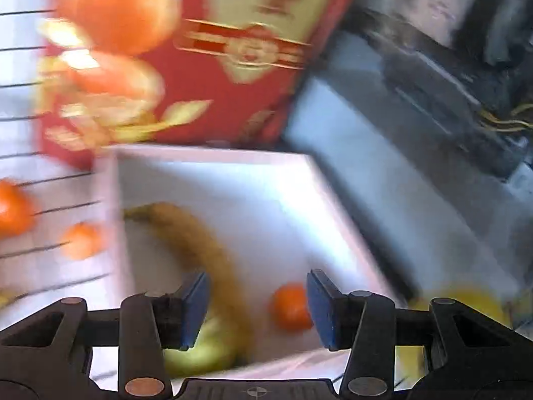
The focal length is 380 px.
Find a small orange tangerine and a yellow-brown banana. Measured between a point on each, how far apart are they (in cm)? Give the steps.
Small orange tangerine: pixel (291, 306), depth ~ 28.7 cm
Yellow-brown banana: pixel (199, 241), depth ~ 29.3 cm
Difference in the image plane ~ 8.8 cm
Depth difference = 29.3 - 28.7 = 0.6 cm
Straight-line distance = sqrt(difference in the image plane**2 + depth difference**2) = sqrt(8.8**2 + 0.6**2) = 8.8 cm
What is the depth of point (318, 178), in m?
0.358
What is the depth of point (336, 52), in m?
0.430
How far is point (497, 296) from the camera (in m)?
0.256
